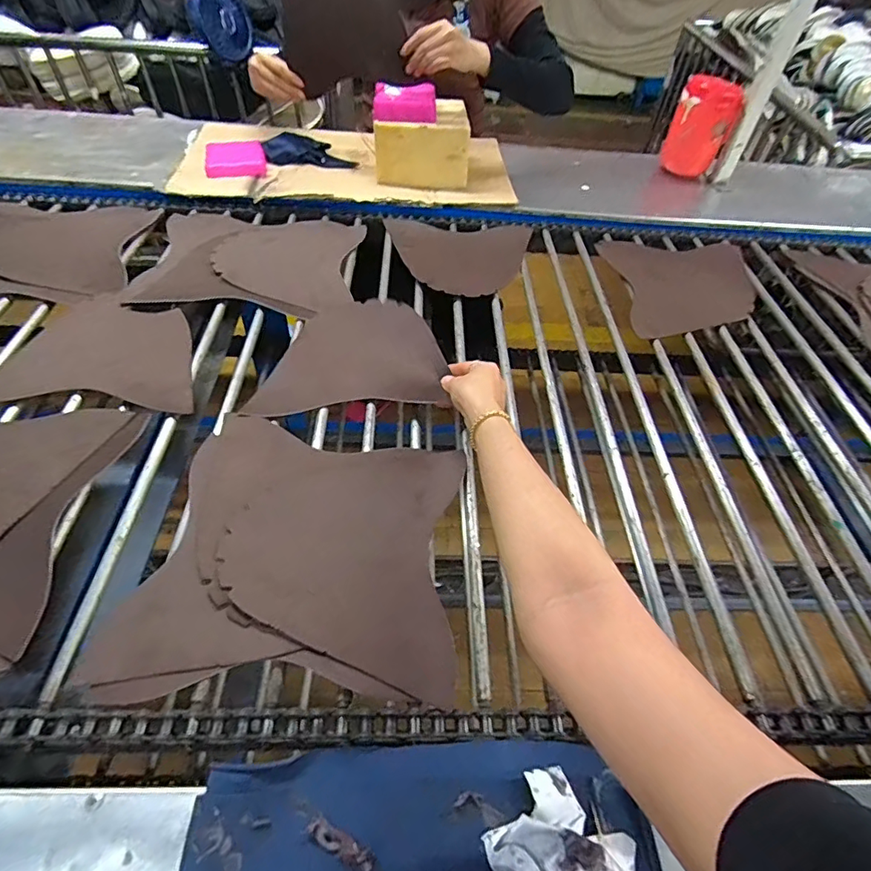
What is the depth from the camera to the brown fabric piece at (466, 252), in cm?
86.2
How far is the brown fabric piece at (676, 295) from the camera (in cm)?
85.9
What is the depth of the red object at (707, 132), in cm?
106.2
